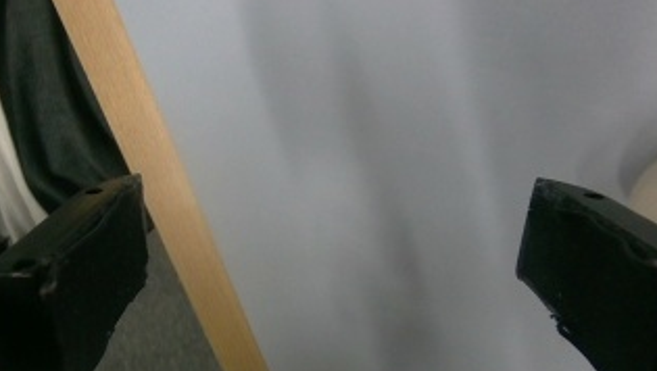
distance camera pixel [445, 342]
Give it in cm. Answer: ~19.1 centimeters.
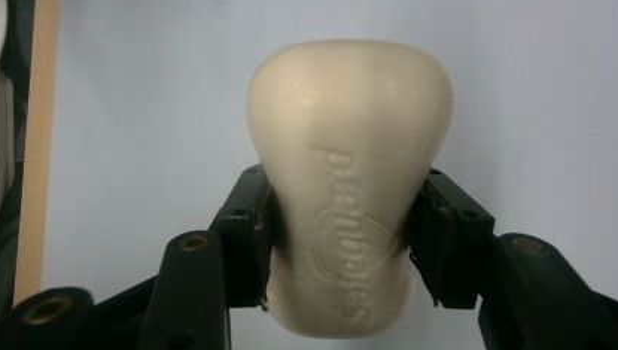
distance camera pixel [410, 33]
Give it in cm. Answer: ~24.0 centimeters.
